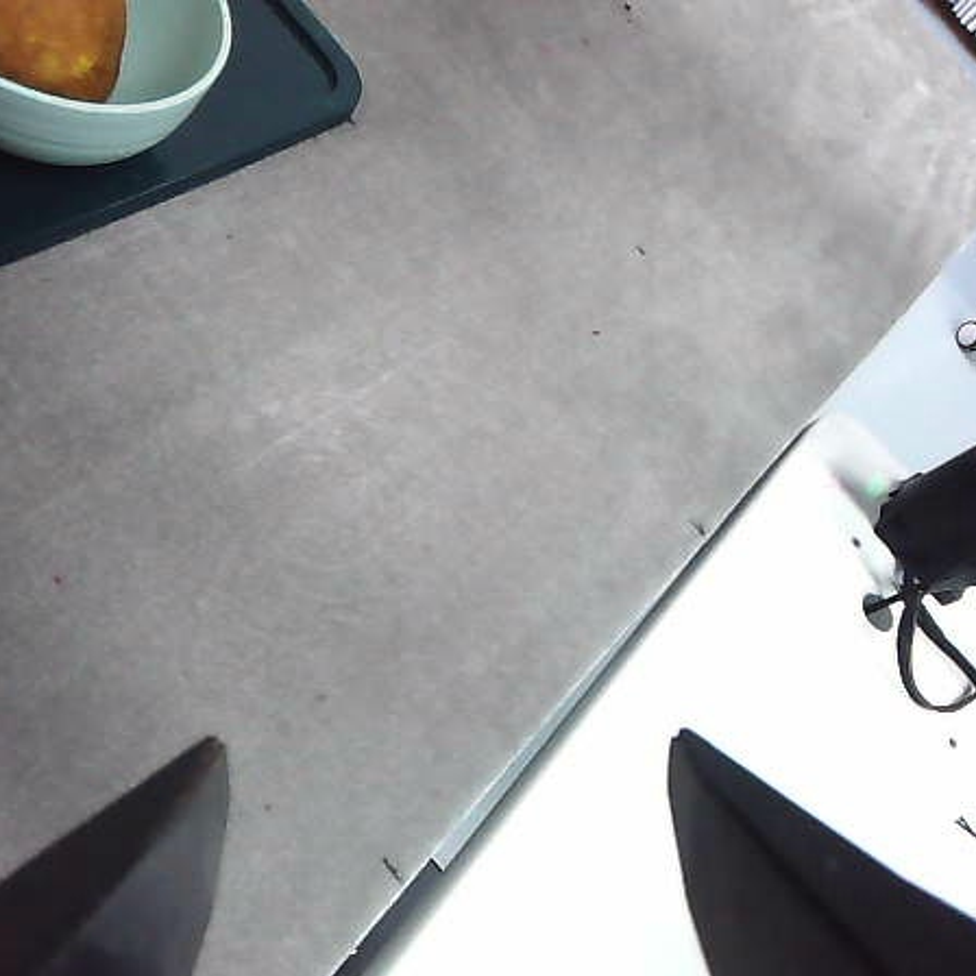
sideways and up-down end effector shift to the small oval orange-brown fruit: Left 13.6 centimetres; up 10.5 centimetres
in-plane offset from the gripper axis to the bowl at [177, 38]: Left 10.5 centimetres; up 11.2 centimetres
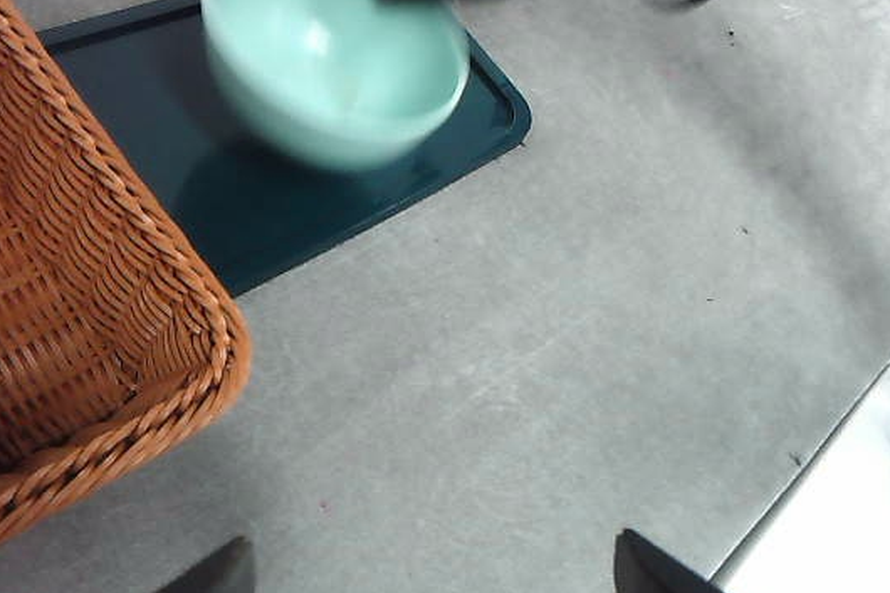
sideways and up-down end effector shift to the teal-green bowl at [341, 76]: Left 5.2 centimetres; up 7.6 centimetres
